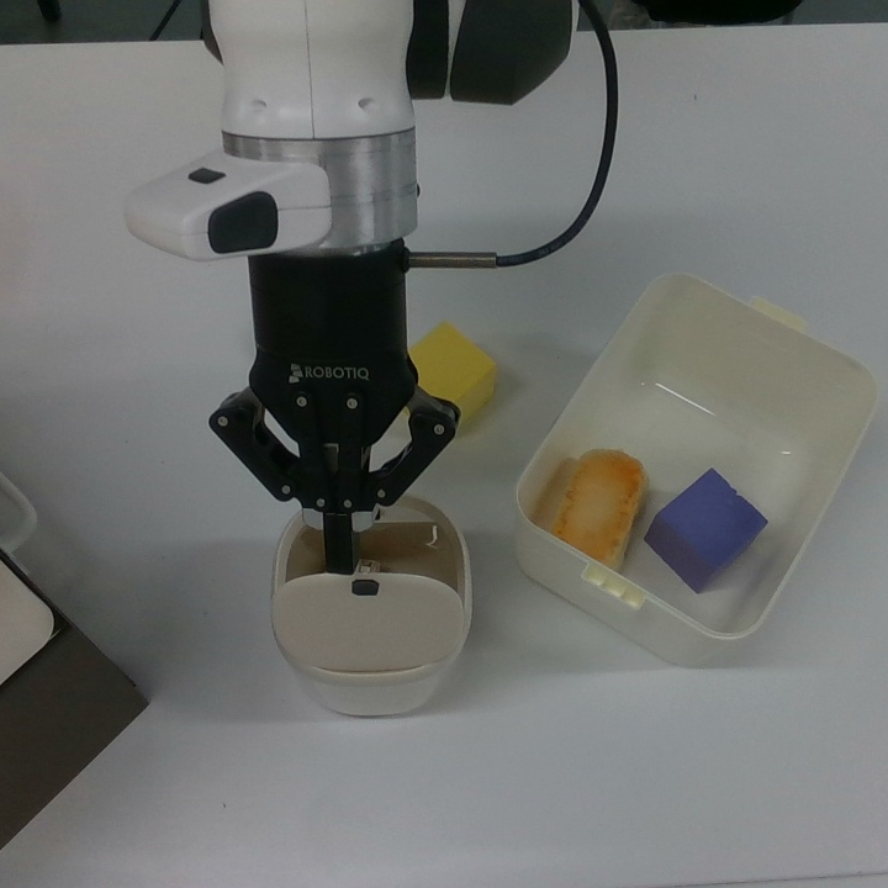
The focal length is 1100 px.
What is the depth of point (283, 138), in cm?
46.5
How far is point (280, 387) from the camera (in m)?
0.544
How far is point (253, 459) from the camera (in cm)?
56.0
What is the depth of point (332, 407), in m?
0.545
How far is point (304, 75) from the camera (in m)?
0.457
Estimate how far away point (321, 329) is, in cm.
50.3
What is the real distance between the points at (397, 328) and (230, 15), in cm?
15.5
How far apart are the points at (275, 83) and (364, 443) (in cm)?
17.6
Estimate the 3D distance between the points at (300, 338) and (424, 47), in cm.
15.8
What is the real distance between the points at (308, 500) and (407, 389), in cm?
8.1
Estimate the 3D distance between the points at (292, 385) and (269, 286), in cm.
5.9
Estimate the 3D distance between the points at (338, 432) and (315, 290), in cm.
8.3
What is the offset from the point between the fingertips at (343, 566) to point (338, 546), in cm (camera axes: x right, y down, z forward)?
-0.1, -1.2, -1.2
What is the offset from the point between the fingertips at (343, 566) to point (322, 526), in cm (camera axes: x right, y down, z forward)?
-0.9, -2.3, -1.6
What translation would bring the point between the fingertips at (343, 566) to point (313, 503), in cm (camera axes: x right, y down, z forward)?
-1.3, -3.5, -2.7
